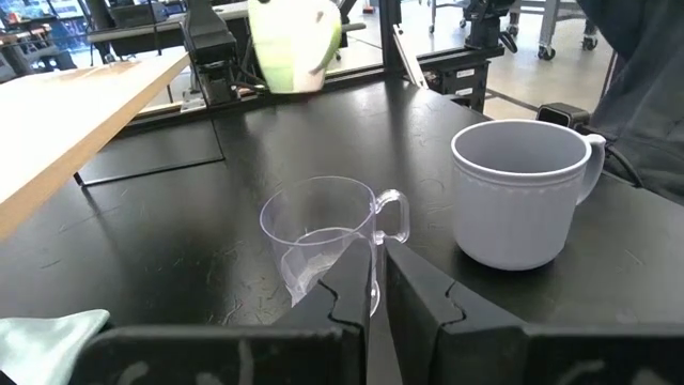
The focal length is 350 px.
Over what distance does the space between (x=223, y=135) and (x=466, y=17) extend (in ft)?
2.107

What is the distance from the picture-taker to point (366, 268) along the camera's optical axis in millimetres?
82

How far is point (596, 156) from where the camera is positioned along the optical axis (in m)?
0.249

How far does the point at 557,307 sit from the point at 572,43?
4.684m

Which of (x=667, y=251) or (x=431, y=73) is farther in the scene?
(x=431, y=73)

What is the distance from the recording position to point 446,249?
27.8cm

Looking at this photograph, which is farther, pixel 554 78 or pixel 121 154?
pixel 554 78

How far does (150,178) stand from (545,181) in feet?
1.561

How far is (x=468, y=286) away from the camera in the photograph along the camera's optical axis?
0.809 feet

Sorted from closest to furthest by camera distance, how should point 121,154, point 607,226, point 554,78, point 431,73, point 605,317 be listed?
point 605,317, point 607,226, point 121,154, point 431,73, point 554,78

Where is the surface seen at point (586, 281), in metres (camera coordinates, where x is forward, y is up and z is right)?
(0.235, -0.059, 0.166)

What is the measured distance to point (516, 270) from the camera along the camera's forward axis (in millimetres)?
247

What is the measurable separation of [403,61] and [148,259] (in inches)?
23.19

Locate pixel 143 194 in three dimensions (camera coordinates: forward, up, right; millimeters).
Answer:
(439, 2, -257)

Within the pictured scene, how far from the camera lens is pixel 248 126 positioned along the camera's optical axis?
595 millimetres

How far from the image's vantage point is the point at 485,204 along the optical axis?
0.742 feet

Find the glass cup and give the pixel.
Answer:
(320,235)

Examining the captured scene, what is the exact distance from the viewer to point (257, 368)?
0.119 ft
